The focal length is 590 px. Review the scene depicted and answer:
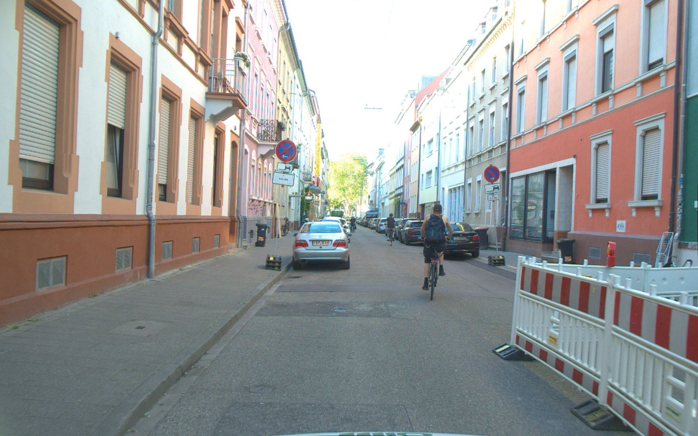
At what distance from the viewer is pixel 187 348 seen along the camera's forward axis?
20.6ft

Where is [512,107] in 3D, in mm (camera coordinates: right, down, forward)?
(7568, -4894, 28266)

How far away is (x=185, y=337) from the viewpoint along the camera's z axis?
6.88 m

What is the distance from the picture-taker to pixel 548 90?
2347cm

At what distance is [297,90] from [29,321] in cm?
4299

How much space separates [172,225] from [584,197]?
1348 centimetres

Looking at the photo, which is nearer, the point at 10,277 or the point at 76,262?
the point at 10,277

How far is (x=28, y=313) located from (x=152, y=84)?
5.84 metres

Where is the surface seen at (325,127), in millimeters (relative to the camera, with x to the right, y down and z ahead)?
(-3869, -10880, 76865)

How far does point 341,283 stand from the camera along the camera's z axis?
1364cm

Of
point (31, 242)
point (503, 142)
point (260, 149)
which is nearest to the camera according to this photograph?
point (31, 242)

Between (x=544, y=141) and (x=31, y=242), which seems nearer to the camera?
(x=31, y=242)

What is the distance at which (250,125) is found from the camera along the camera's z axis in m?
24.1

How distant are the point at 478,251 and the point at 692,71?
40.8 feet

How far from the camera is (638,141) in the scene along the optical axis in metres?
16.2

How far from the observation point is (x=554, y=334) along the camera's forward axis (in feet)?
19.2

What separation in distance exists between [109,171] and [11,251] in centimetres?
417

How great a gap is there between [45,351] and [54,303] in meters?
2.22

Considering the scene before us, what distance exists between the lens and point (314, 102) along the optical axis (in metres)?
68.9

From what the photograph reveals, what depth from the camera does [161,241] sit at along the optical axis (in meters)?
12.3

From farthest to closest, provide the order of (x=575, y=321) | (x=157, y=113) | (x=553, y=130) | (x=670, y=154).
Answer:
(x=553, y=130)
(x=670, y=154)
(x=157, y=113)
(x=575, y=321)

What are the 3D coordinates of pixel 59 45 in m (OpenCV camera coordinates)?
(-4.04, -2.21, 8.03)

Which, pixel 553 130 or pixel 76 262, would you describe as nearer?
pixel 76 262
